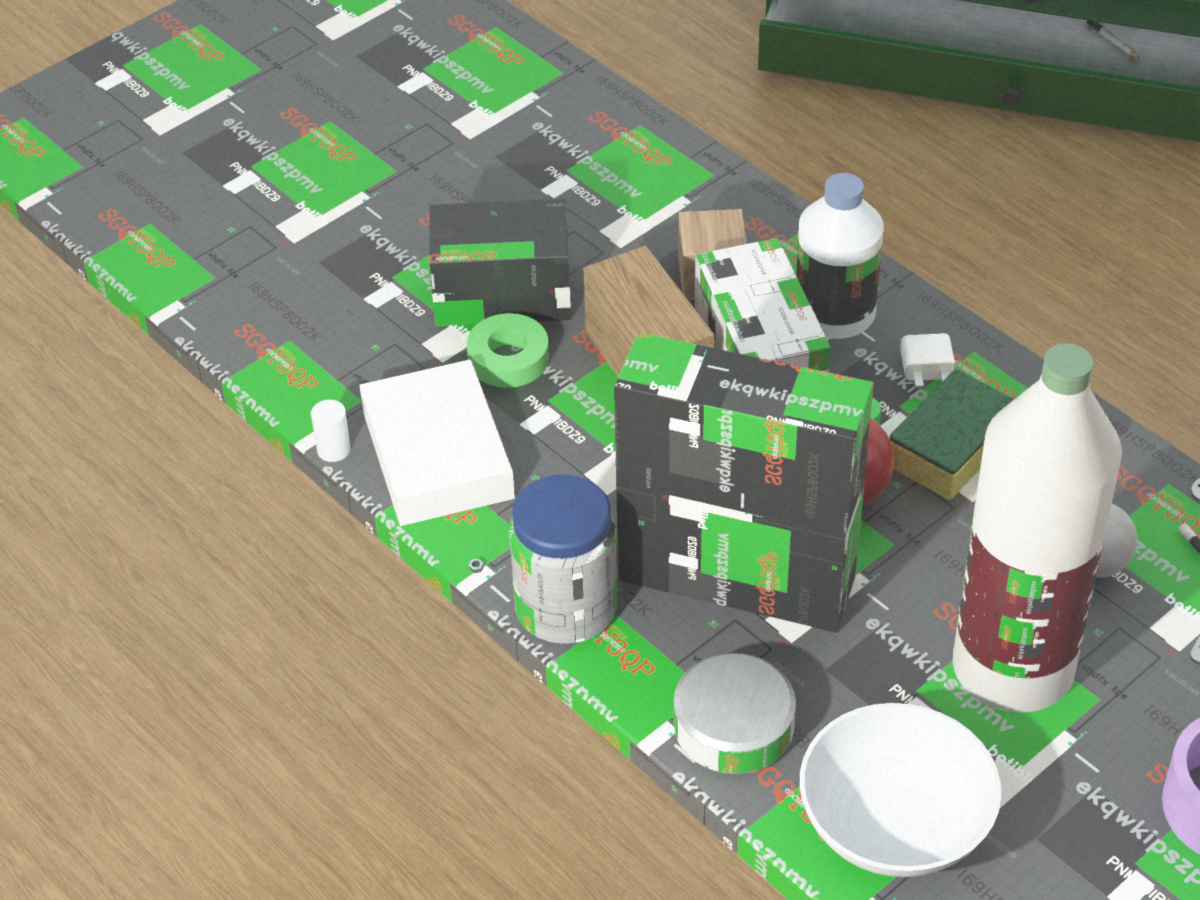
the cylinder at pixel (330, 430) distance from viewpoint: 1.82m.
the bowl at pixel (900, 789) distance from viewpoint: 1.62m.
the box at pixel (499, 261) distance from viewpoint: 1.89m.
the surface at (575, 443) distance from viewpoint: 1.85m.
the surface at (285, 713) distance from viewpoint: 2.66m.
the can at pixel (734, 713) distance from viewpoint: 1.63m.
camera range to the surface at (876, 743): 1.63m.
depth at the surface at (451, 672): 2.70m.
